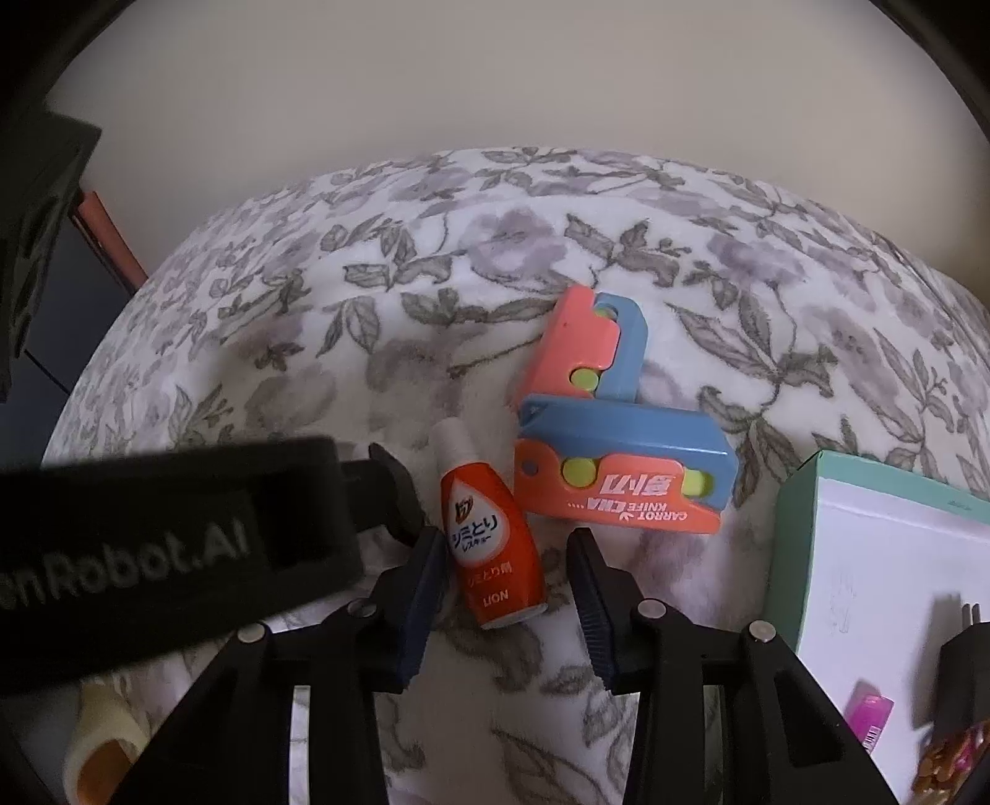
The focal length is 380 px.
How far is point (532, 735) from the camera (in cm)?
9.6
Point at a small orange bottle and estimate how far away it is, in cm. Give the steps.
Pixel: (489, 537)
Endpoints: (444, 531), (520, 509)
Apparent span = √((520 - 444)² + (531 - 509)²) = 79 px
Physical span ≈ 2.5 cm
Distance from the camera = focal length · physical span / apparent span = 380 · 2.5 / 79 = 12.0 cm
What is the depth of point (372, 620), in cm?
7.0
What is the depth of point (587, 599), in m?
0.089
